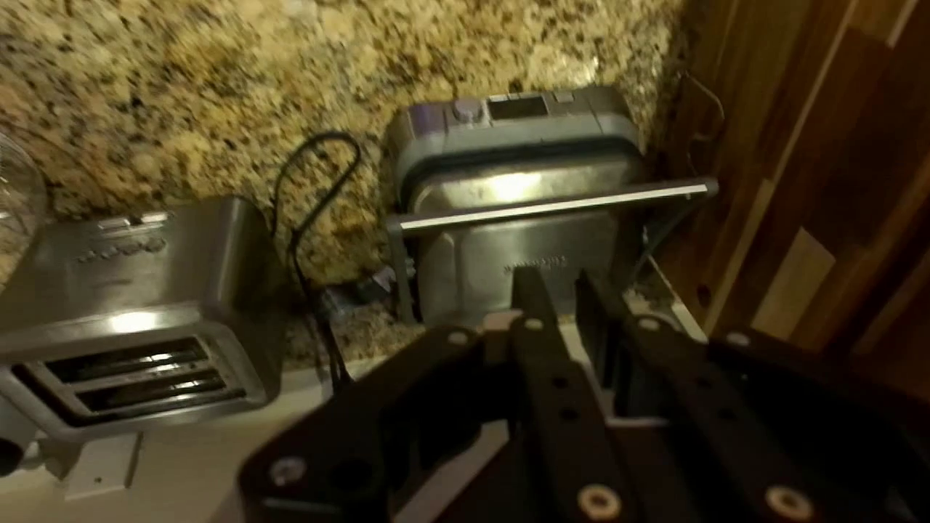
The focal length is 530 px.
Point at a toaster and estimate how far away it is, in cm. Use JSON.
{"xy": [143, 303], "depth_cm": 52.2}
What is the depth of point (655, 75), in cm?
66.6
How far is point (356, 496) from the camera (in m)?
0.09
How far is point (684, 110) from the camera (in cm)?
67.5
